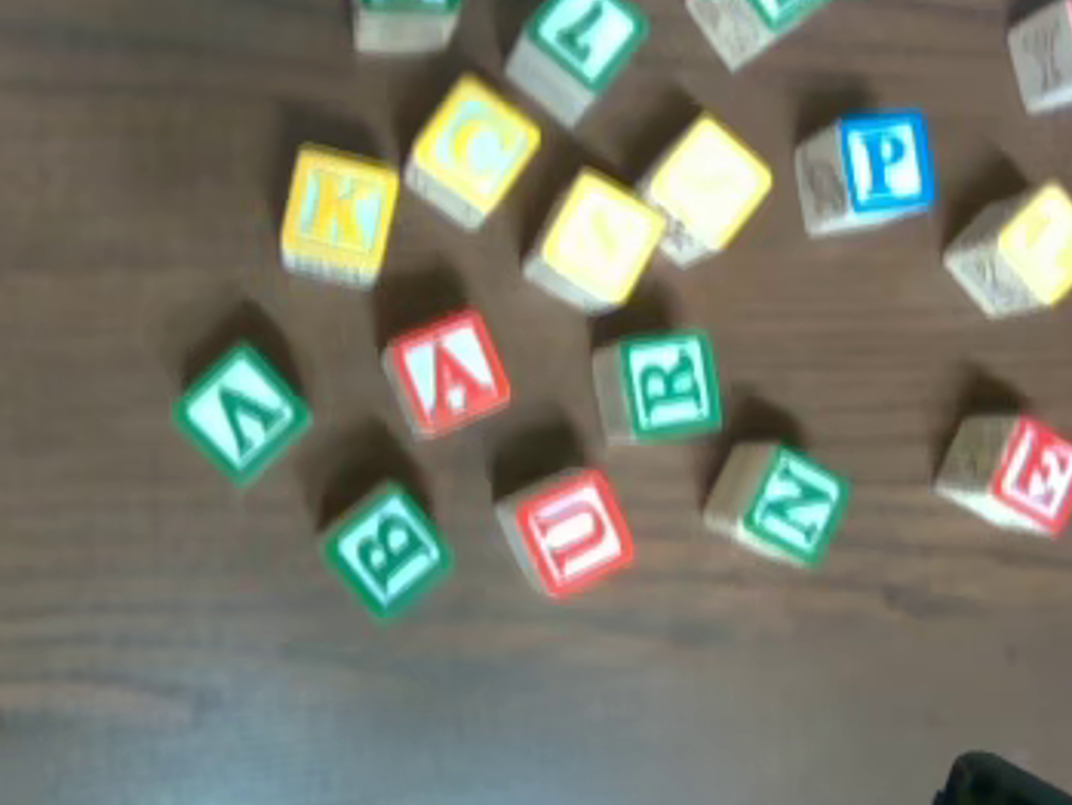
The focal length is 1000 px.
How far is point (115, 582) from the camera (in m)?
0.31
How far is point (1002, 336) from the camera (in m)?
0.36
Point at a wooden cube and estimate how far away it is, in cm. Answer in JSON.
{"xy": [1027, 253], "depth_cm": 32.5}
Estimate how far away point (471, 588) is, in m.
0.33
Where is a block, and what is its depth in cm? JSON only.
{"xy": [474, 149], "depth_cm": 29.8}
